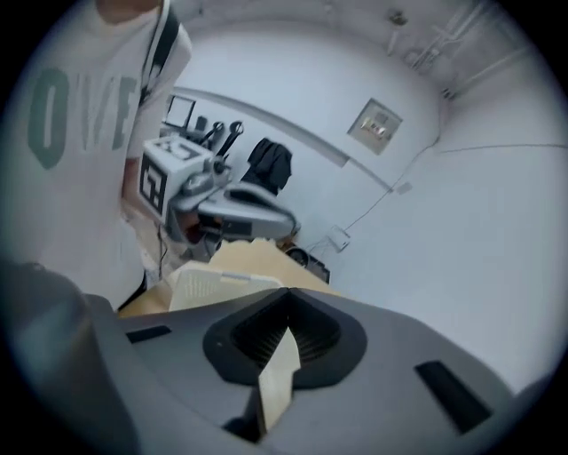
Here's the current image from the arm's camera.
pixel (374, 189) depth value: 5 ft
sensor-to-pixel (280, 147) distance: 4 ft
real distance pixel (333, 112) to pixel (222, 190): 6 ft
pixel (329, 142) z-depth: 5 ft
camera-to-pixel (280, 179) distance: 4 ft
